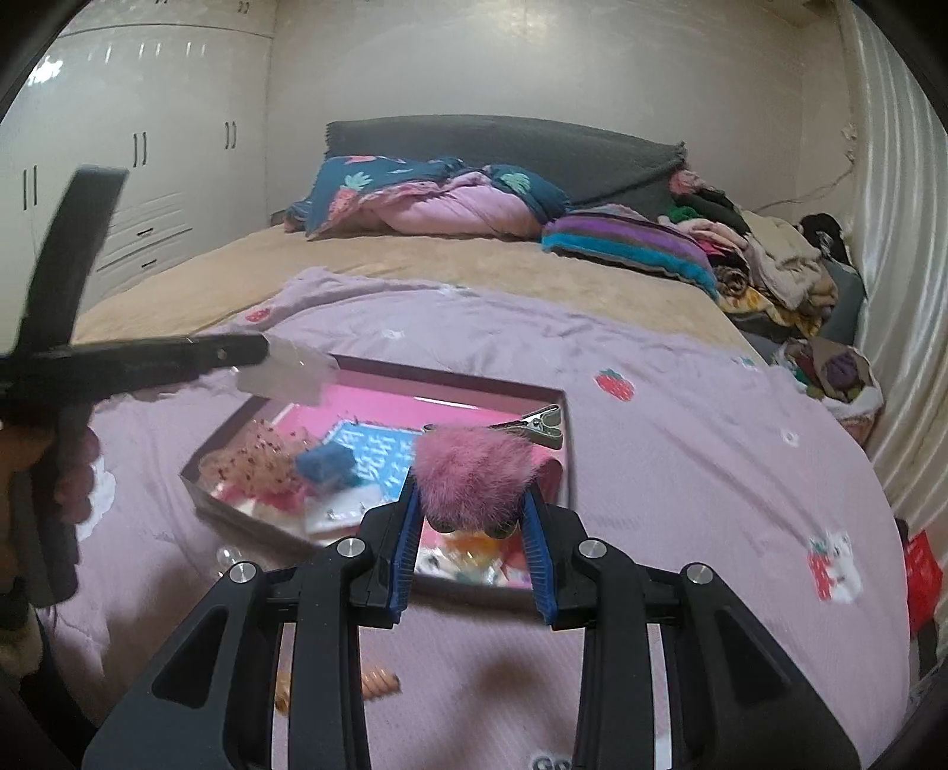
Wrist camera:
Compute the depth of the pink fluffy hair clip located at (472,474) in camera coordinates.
4.0 in

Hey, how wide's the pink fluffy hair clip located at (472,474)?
1.4 in

